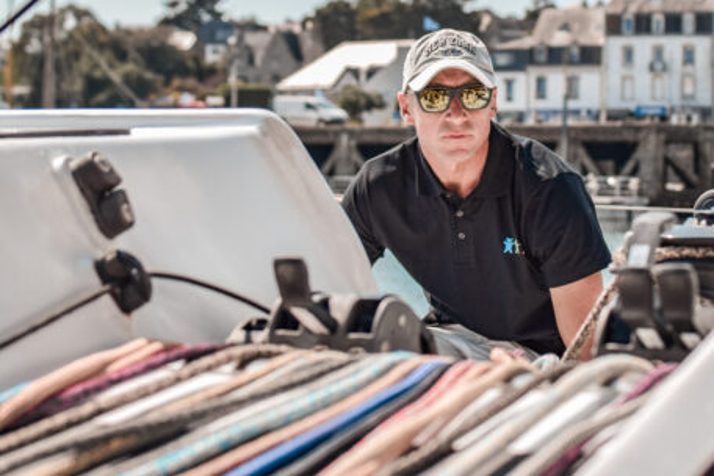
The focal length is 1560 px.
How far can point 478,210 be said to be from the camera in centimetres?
378

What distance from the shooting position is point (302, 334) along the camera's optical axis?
8.13 ft

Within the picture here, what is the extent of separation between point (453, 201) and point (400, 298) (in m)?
1.32

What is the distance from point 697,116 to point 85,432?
7288 centimetres

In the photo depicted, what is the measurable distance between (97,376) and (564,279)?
1562 mm

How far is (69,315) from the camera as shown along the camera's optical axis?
8.30ft

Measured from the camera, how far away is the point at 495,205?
3.77 metres

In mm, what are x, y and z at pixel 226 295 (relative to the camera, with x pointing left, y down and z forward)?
(234, 102, 2868)

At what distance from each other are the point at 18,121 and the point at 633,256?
1.36 m

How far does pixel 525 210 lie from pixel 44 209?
4.75 feet

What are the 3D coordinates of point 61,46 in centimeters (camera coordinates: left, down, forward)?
(1316, -863, 7125)

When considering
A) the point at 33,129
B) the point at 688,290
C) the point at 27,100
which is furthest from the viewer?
the point at 27,100

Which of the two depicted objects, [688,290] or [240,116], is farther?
[240,116]

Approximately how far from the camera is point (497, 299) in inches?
150

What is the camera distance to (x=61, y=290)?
2.53 m

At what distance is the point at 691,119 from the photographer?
7033cm

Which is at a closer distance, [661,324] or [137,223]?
[661,324]

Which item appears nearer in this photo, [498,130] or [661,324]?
[661,324]

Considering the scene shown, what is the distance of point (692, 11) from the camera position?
2823 inches

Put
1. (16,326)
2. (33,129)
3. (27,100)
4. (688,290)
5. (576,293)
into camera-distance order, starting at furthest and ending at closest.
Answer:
(27,100), (576,293), (33,129), (16,326), (688,290)

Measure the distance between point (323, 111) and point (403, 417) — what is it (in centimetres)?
5288

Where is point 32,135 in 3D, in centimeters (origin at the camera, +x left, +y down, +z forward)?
(57, -18, 280)

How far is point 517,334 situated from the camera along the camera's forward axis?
12.5 feet
